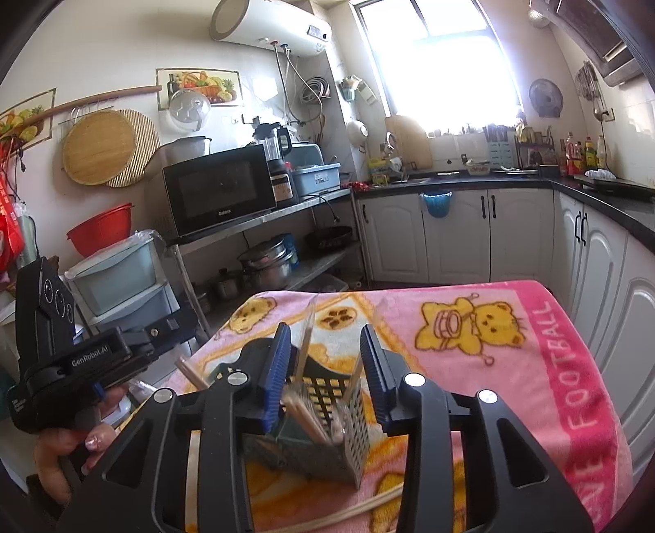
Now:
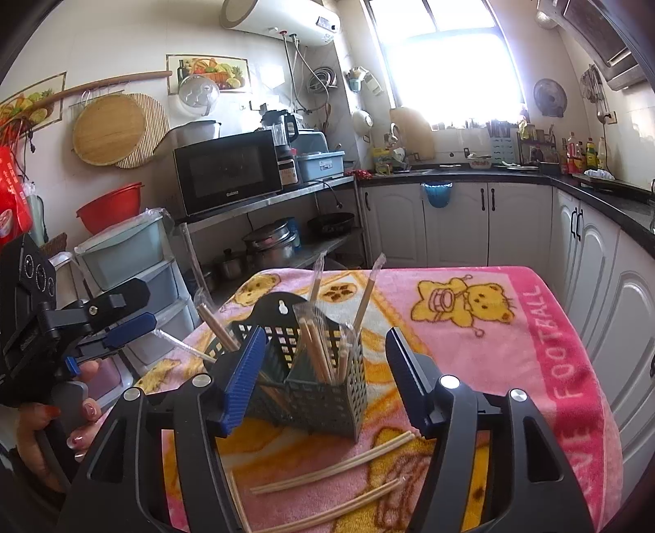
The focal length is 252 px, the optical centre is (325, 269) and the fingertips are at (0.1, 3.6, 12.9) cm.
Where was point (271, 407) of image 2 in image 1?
[265, 454]
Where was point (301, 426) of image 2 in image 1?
[298, 472]
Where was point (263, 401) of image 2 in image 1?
[256, 449]
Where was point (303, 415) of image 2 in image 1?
[299, 465]
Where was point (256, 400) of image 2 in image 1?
[250, 447]
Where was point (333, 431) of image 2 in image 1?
[333, 477]
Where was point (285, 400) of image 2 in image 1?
[278, 451]
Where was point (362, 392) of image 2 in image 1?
[362, 434]
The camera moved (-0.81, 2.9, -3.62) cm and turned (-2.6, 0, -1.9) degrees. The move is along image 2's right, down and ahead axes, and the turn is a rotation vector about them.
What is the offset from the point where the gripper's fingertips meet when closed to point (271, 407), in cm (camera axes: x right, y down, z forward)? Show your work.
In image 1: (265, 454)
Lens distortion: too large to triangulate
Depth ~ 26.1 cm
Right of the camera ~ -6.3 cm
Down from the camera ~ 16.2 cm
From the fingertips = (right, down, depth) - fingertips = (-6.3, 16.2, 26.1) - (0.1, 3.6, 12.9) = (-6.4, 12.6, 13.2) cm
Between the fingers? no
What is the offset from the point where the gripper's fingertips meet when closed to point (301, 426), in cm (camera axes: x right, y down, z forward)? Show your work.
In image 1: (298, 472)
Lens distortion: too large to triangulate
Depth ~ 26.4 cm
Right of the camera ~ -2.9 cm
Down from the camera ~ 19.1 cm
From the fingertips = (right, down, depth) - fingertips = (-2.9, 19.1, 26.4) - (0.1, 3.6, 12.9) = (-3.0, 15.5, 13.5) cm
Between the fingers? no
